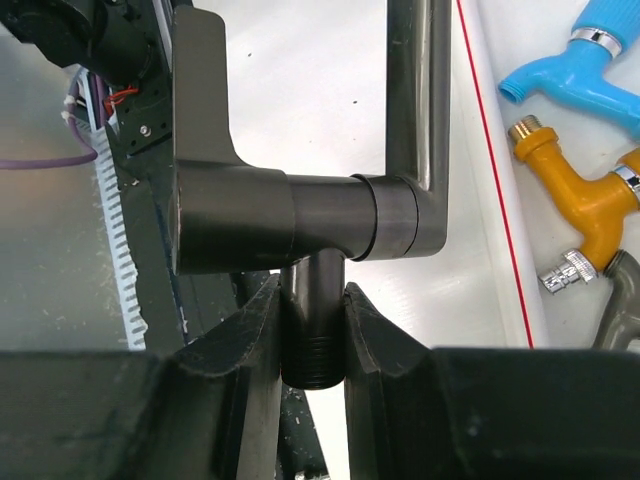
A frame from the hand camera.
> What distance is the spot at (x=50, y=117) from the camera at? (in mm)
468 mm
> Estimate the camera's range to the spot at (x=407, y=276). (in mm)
292 mm
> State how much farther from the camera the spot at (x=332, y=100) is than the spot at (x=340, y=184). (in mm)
221 mm
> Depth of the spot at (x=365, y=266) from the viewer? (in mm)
305 mm
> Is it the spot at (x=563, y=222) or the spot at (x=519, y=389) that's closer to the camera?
The spot at (x=519, y=389)
